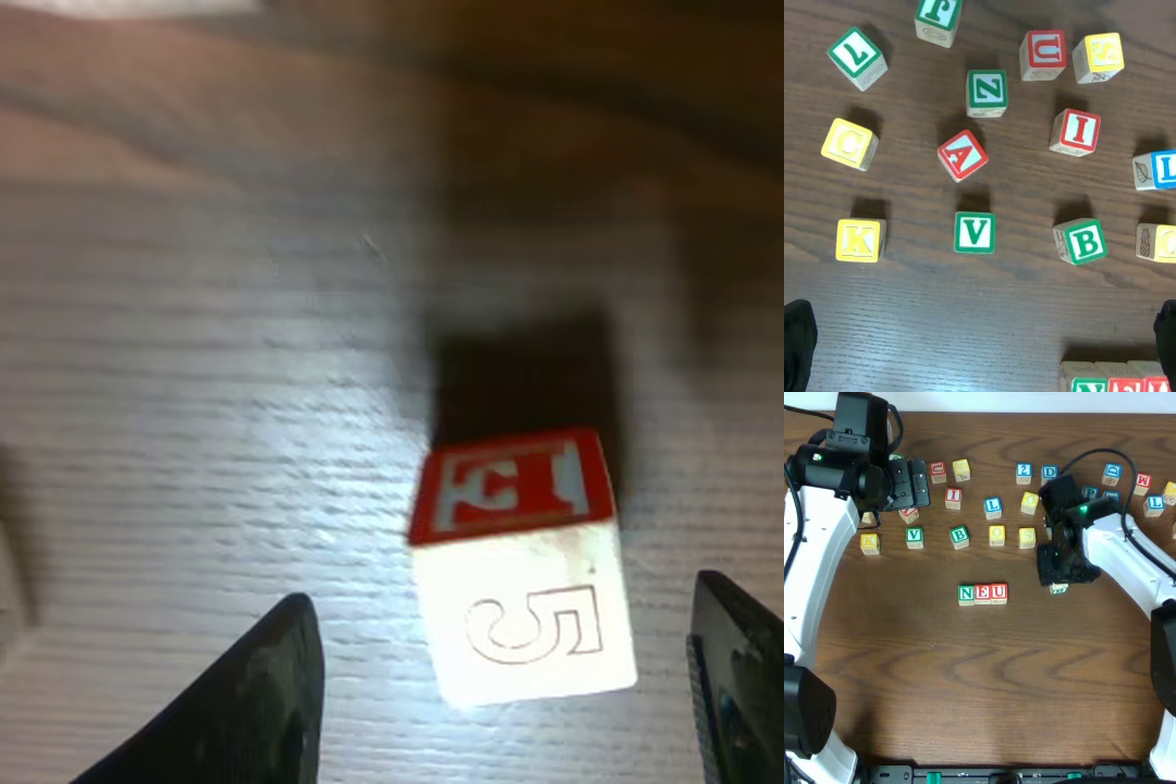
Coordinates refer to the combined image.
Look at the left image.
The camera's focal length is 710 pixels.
Query: Alignment to the cube seen at 521,572, two components please: lateral and vertical. I need it in millimeters. Answer in a sentence.
Result: The move is 5 mm to the right and 8 mm up.
Query: Ignoring left-right and up-down, how far ahead of the fingers along the gripper's pointing direction is the cube seen at 521,572, in millimeters? Tell me briefly.
Result: Looks like 6 mm.
